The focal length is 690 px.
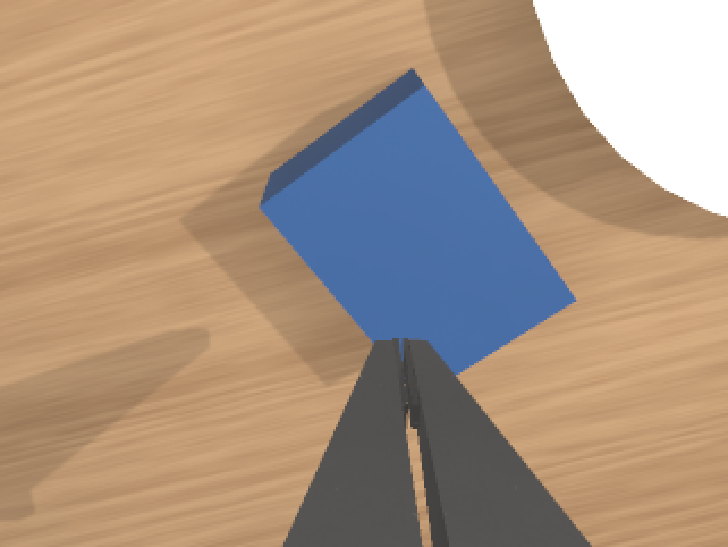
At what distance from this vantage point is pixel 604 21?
0.547 feet

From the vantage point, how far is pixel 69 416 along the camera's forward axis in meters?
0.23

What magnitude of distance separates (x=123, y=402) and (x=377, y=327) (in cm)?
9.6

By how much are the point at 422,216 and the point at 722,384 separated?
0.414 ft

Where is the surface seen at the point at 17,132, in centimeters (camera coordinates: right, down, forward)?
(-9.7, -3.9, 18.9)

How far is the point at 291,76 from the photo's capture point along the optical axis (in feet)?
0.61

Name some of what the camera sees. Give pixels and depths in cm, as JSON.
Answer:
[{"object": "block", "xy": [413, 230], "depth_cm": 17.3}]

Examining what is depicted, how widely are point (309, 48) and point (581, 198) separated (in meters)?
0.09

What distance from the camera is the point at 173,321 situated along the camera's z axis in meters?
0.21

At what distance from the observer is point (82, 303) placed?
21.1 cm

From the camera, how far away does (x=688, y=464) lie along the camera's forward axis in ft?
0.80

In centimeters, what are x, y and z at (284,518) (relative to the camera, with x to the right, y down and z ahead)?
(-2.8, 8.5, 24.8)

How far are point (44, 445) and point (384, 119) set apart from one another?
16.2 centimetres

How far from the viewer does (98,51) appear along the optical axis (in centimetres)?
18.0

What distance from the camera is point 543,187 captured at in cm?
20.0
